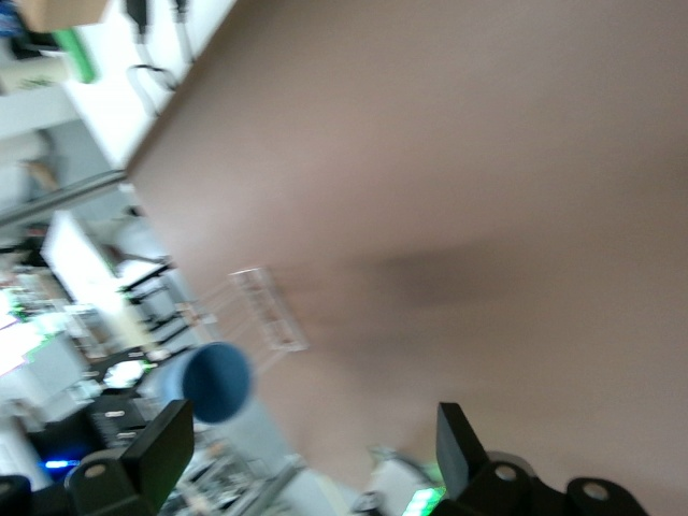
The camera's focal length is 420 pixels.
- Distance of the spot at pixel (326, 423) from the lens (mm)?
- 1174 millimetres
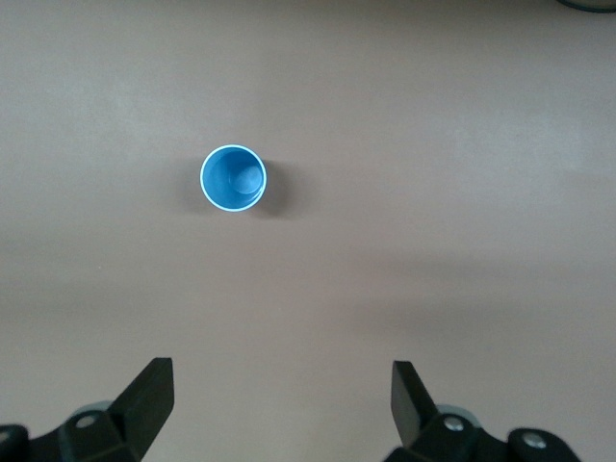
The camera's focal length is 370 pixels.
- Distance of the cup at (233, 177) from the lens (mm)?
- 545 millimetres
